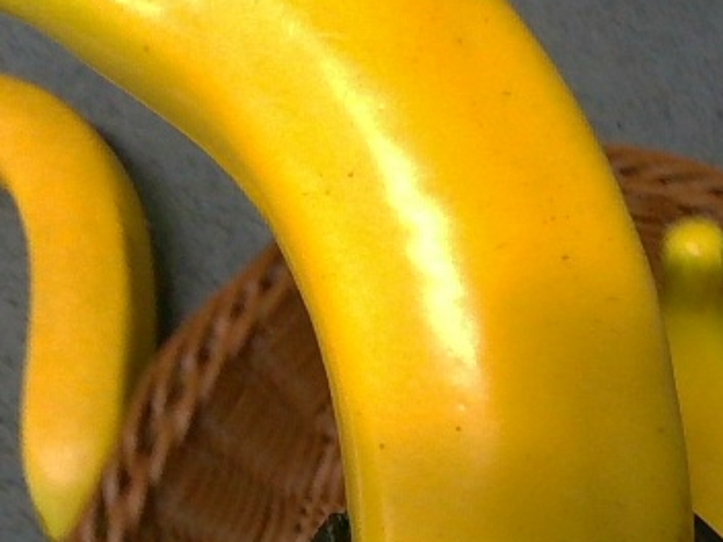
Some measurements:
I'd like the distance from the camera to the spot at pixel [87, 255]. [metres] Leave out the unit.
0.269
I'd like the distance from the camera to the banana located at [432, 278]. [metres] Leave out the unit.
0.074
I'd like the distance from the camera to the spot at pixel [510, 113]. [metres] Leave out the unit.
0.078
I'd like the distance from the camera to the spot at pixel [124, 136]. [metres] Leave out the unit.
0.339
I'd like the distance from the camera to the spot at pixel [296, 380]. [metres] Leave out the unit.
0.251
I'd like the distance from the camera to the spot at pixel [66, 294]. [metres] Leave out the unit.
0.262
